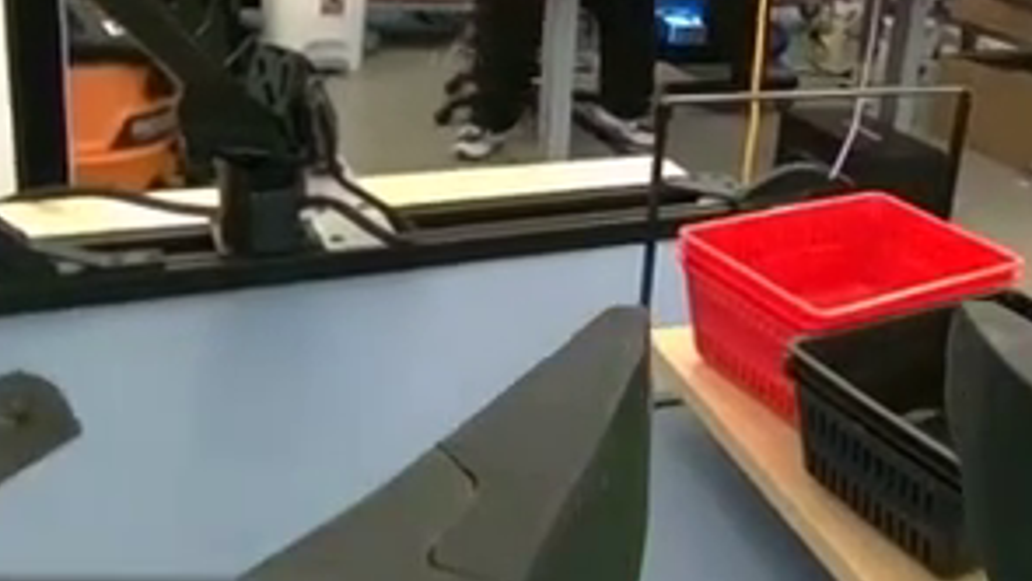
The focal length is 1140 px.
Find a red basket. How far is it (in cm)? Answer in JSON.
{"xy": [816, 267], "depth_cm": 61.6}
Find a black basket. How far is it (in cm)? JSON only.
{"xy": [897, 425], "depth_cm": 42.4}
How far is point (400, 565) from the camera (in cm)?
5.8
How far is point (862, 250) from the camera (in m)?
0.632
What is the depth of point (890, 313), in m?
0.513
